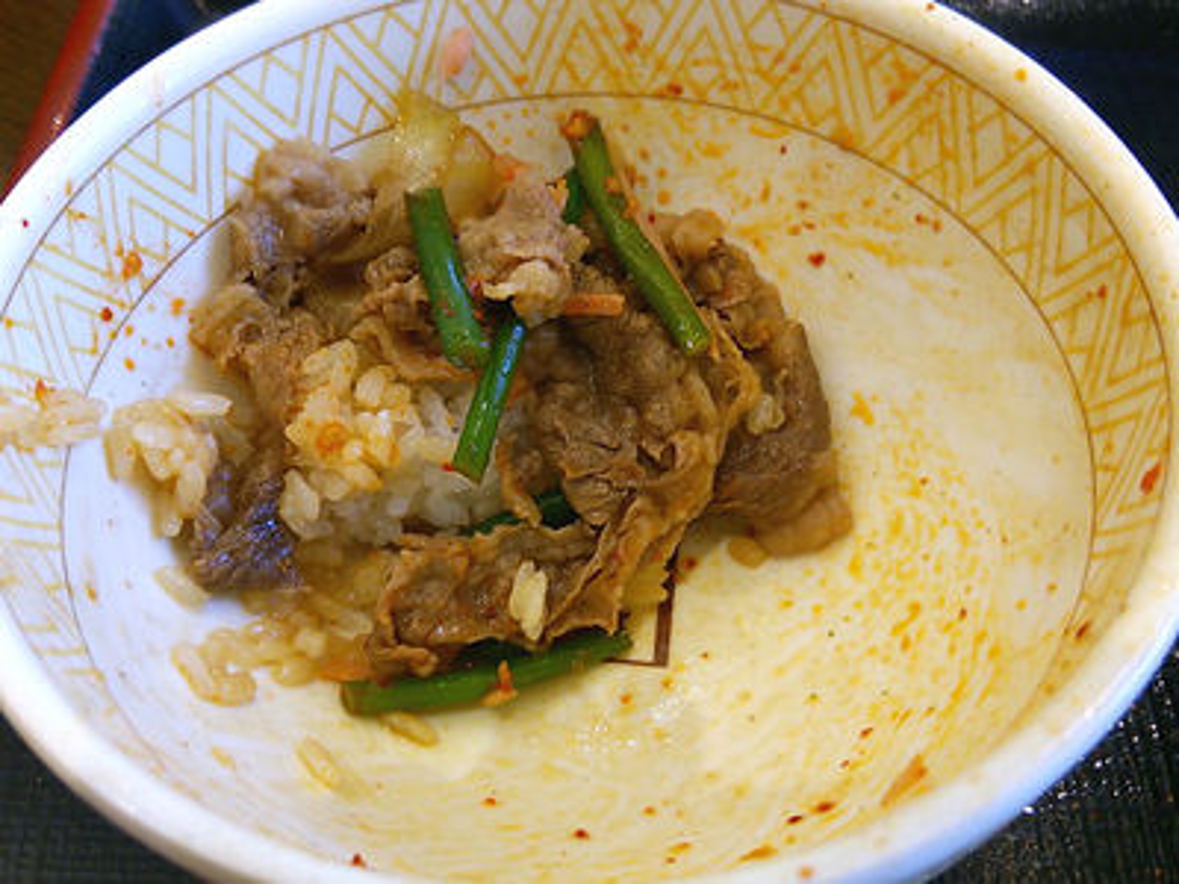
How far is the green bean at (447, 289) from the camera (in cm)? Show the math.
Edges: (417, 190), (473, 368)
Actual size ≈ 2.9 cm
Size in the image = √((473 - 417)² + (368 - 190)²) = 187 px
Focal length ≈ 1020 px
Distance = focal length · actual size / size in the image = 1020 · 2.9 / 187 = 15.8 cm
